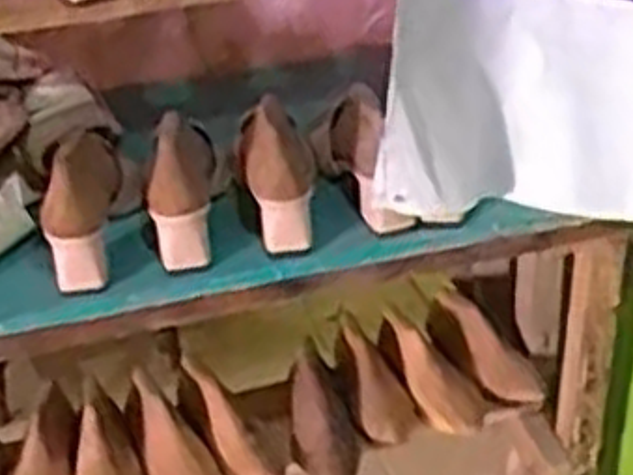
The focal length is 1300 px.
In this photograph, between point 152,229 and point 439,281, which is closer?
point 152,229

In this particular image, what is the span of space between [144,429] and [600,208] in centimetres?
62.8

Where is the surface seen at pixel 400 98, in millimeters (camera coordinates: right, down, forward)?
(82, -135, 1271)

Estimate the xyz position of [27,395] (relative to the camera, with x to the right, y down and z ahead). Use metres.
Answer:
(-0.436, 0.239, 1.976)

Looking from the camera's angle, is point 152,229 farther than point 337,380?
No

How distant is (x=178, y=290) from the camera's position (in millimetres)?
1296

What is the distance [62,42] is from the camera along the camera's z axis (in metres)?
1.54

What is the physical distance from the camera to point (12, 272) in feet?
4.23

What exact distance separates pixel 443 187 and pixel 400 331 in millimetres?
420

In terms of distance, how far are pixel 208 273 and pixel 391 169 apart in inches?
8.18

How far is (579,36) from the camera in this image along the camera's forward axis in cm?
131.5

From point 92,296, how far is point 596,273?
1.921 ft

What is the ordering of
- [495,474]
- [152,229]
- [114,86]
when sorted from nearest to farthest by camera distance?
[152,229]
[114,86]
[495,474]

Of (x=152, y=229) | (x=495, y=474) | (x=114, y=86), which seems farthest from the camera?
(x=495, y=474)

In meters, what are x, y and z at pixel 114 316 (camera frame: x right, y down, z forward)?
(-0.194, 0.077, 1.266)

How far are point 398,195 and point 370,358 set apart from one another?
18.45 inches

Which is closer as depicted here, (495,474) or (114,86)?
(114,86)

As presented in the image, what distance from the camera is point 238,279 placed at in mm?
1305

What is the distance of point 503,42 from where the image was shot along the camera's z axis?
132.2cm

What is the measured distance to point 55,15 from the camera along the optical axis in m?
1.22

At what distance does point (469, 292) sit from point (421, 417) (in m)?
0.26

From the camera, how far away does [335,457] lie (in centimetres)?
161.3

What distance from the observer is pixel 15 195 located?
127.4 cm
